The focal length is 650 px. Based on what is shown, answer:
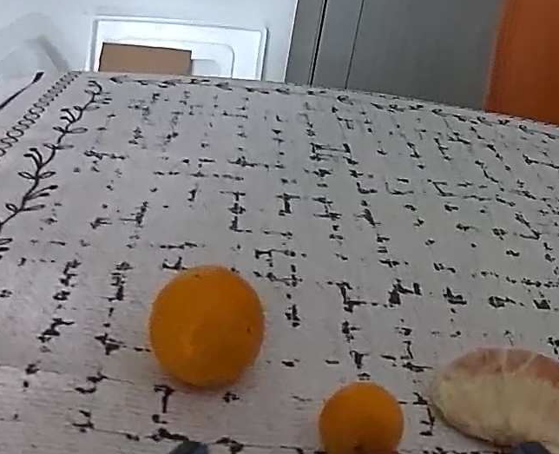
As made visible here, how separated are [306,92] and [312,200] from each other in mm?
200

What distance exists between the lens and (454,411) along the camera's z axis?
0.203m

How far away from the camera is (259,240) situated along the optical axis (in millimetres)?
287

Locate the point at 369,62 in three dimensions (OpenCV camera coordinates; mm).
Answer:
(235, -452, 1713)

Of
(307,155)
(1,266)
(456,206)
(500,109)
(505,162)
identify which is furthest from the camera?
(500,109)

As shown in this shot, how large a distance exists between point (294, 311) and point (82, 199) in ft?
0.428

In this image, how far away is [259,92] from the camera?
1.620ft

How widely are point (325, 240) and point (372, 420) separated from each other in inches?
4.90

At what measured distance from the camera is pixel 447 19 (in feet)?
5.447

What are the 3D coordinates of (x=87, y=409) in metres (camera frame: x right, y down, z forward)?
(-0.061, 0.055, 0.190)

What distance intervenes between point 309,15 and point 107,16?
21.06 inches

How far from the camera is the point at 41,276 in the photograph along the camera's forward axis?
0.244 metres

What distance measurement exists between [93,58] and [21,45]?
0.701 feet

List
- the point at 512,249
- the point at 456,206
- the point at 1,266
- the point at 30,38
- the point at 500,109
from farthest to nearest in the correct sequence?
the point at 30,38
the point at 500,109
the point at 456,206
the point at 512,249
the point at 1,266

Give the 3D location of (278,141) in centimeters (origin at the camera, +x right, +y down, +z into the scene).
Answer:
(-0.1, -5.3, 40.3)

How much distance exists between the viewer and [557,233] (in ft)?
1.097

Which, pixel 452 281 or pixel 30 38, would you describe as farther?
pixel 30 38

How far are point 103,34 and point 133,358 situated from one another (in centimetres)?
159.0

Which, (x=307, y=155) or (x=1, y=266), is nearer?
(x=1, y=266)

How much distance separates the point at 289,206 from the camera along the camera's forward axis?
321mm

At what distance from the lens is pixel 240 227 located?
0.297 meters

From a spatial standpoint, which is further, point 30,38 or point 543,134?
point 30,38

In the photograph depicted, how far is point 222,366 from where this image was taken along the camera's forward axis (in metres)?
0.198
